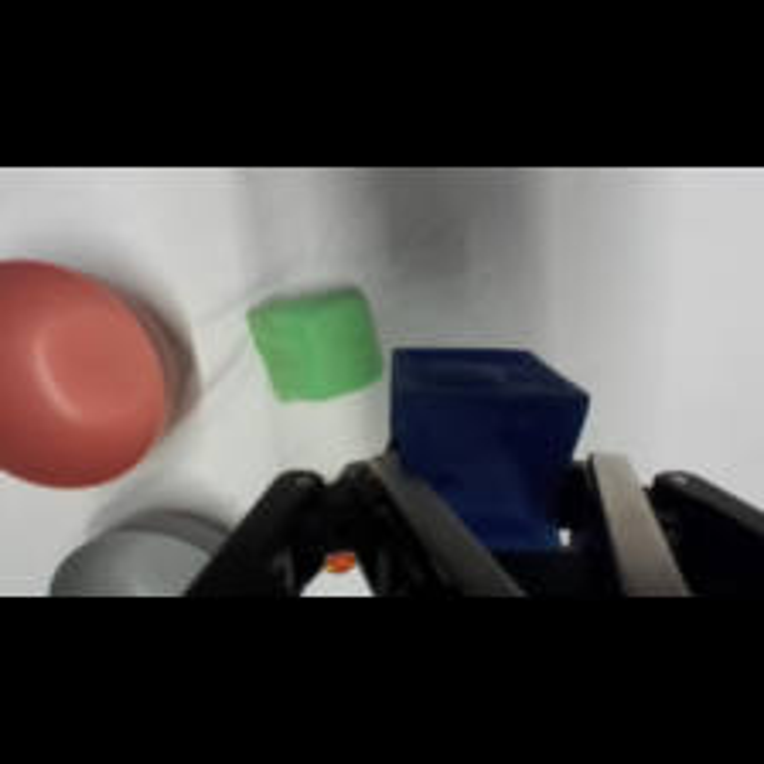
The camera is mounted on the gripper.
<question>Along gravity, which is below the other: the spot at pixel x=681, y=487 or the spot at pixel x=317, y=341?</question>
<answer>the spot at pixel x=317, y=341</answer>
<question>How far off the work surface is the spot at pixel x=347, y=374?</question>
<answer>about 32 mm</answer>
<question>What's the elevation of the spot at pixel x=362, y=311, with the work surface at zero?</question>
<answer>about 16 mm</answer>
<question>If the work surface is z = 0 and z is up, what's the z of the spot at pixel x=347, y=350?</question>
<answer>about 30 mm</answer>
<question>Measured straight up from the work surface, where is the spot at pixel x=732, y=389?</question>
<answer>about 0 mm</answer>
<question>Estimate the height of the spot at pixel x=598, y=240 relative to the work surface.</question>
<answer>about 0 mm</answer>
